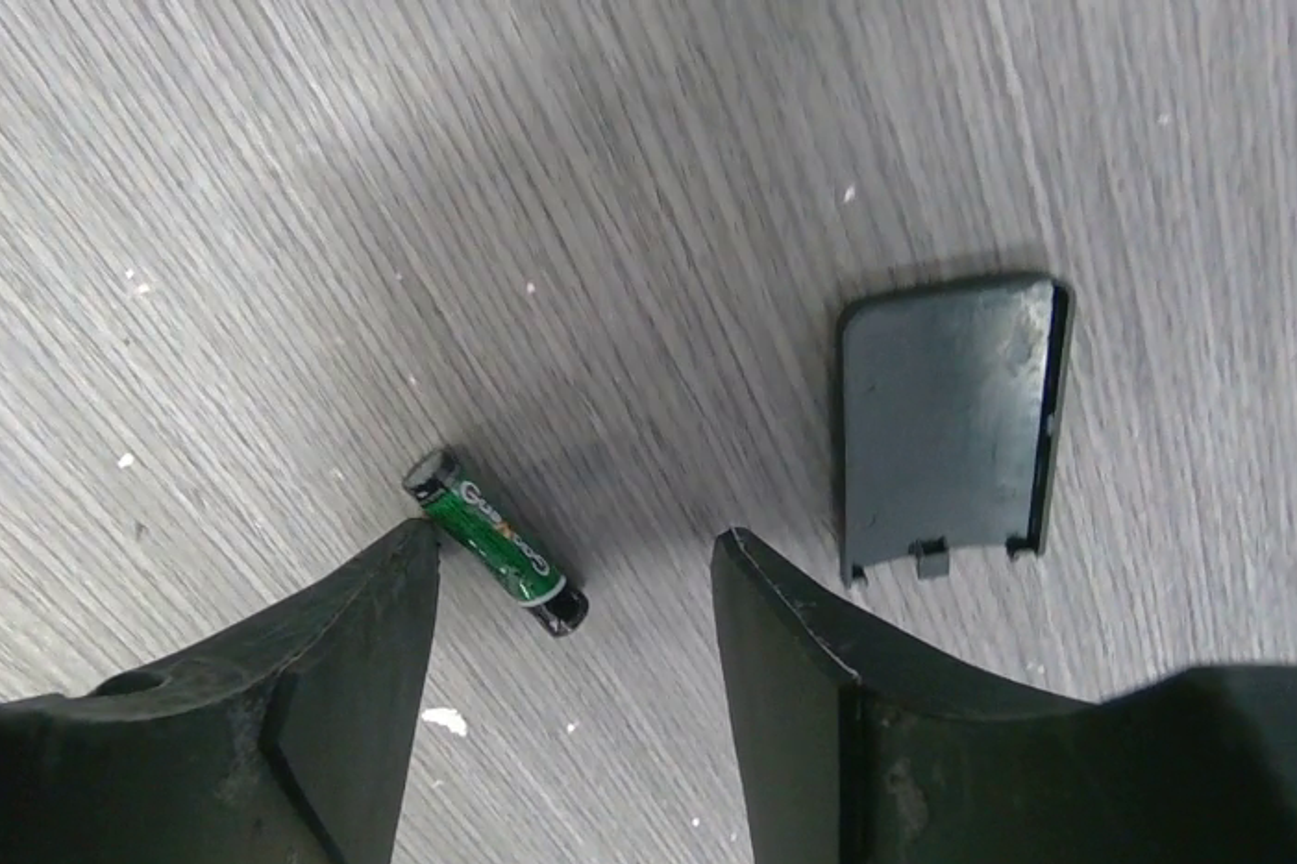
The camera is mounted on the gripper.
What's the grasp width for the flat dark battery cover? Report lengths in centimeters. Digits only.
3.9

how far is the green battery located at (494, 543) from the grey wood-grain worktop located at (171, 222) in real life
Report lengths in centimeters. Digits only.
7.4

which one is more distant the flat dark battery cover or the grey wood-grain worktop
flat dark battery cover

